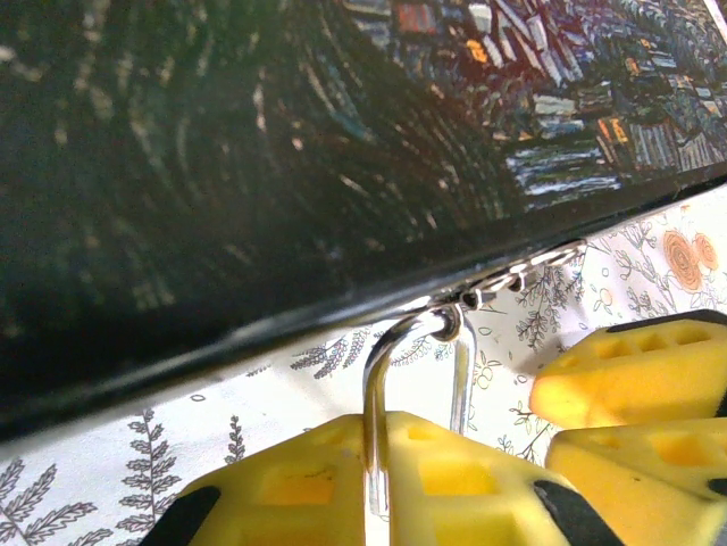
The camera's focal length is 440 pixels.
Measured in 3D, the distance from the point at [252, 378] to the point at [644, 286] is 0.215 m.
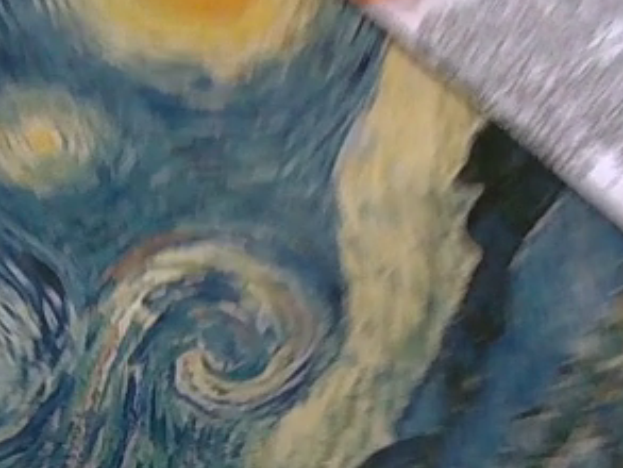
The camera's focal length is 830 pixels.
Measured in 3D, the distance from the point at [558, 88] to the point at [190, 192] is 0.196 m.
